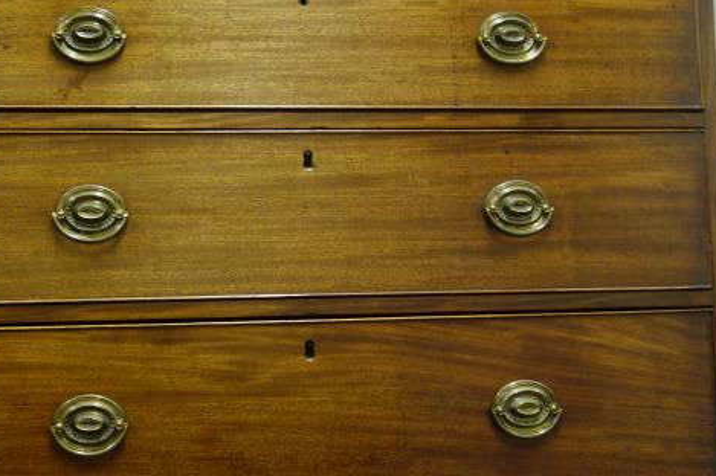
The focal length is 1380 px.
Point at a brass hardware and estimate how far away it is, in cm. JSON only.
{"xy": [89, 426], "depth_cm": 157.5}
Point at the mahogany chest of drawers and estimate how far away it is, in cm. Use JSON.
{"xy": [277, 194], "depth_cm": 162.6}
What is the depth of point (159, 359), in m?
1.60
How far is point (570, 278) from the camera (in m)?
1.66
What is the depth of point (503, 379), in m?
1.65
